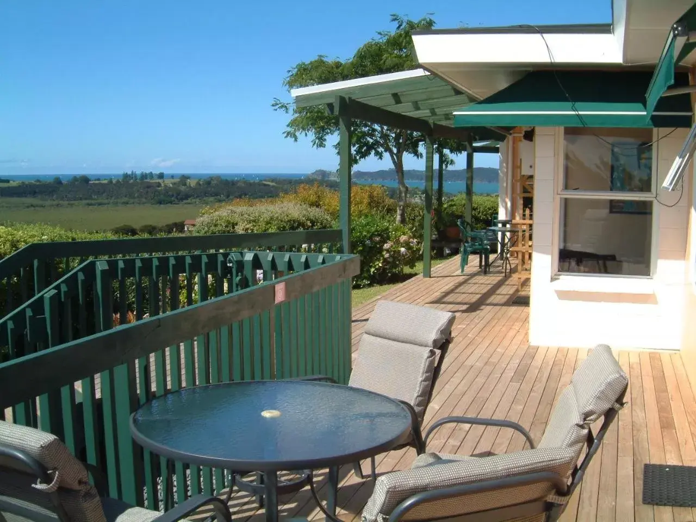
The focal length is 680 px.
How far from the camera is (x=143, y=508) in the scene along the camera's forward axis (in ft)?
7.18

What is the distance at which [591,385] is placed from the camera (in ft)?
7.51

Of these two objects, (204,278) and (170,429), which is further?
(204,278)

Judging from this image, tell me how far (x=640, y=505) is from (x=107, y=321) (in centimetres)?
374

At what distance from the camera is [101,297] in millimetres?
4859

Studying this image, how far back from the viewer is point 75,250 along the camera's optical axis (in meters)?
5.74

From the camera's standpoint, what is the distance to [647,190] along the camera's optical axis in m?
6.05

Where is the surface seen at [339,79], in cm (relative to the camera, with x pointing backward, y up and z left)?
(-1891, 506, 24)

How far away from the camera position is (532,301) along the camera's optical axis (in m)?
6.43

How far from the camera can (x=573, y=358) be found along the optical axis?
5.97m

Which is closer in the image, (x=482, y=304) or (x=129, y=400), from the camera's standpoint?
(x=129, y=400)

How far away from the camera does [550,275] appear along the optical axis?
6.35 meters

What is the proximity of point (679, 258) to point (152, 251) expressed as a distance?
4.75m

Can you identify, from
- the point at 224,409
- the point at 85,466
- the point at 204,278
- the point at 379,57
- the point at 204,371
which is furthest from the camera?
the point at 379,57

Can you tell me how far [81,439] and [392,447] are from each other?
1867 mm

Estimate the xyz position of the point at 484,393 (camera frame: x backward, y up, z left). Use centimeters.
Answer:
(-498, -97, -100)

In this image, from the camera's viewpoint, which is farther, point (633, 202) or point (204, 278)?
point (633, 202)

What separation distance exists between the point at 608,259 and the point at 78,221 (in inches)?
484

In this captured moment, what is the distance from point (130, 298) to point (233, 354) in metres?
6.05

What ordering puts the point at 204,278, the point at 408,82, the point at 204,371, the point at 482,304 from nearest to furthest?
the point at 204,371 → the point at 204,278 → the point at 408,82 → the point at 482,304

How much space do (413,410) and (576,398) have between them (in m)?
0.67

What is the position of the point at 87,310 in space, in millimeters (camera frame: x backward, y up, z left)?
(-7504, -545, 2886)

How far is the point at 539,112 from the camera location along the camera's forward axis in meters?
5.70
